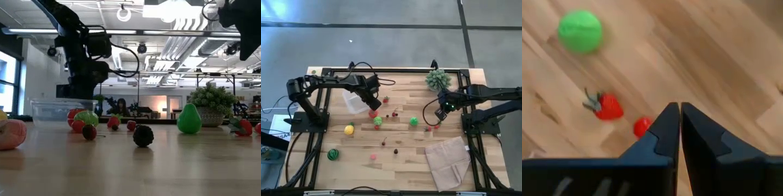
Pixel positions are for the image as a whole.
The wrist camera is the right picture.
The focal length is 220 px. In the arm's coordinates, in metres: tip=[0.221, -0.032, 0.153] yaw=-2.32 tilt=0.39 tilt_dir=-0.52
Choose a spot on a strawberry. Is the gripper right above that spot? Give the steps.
Strawberry: at (605, 106)
Where the gripper would land: (681, 91)
Gap right in the picture ≈ -0.088 m
Gap up in the picture ≈ -0.017 m
Picture right, in the arm's axes = (cos(yaw), sin(yaw)) = (cos(-2.32), sin(-2.32)) = (-0.681, -0.732)
Picture up, in the arm's axes = (-sin(yaw), cos(yaw)) = (0.732, -0.681)
Move = gap right × picture right + gap up × picture up = -0.088 × (-0.681, -0.732) + (-0.017) × (0.732, -0.681) = (0.047, 0.076) m
New position = tip + move = (0.221, -0.032) + (0.047, 0.076) = (0.268, 0.044) m
Length of the move = √(0.047² + 0.076²) = 0.089 m
Lined up (within 0.02 m)? 0.089 ≥ 0.02, so no
